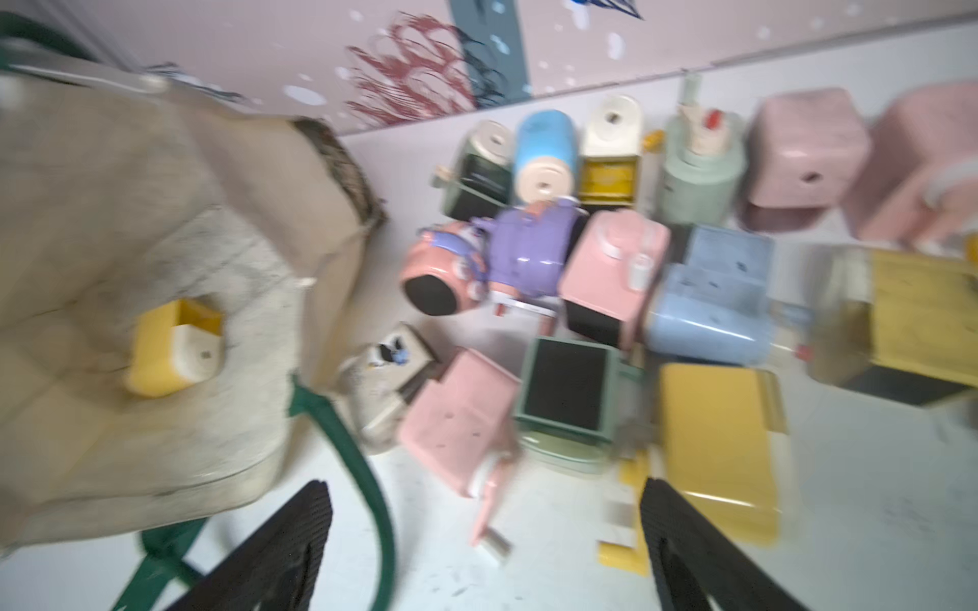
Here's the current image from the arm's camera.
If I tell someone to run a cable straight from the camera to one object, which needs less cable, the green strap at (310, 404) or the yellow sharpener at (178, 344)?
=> the green strap
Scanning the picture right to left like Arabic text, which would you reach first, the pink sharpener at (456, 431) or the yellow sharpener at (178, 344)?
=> the pink sharpener
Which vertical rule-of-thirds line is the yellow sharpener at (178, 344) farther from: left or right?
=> right
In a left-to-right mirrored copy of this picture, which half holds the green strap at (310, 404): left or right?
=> right
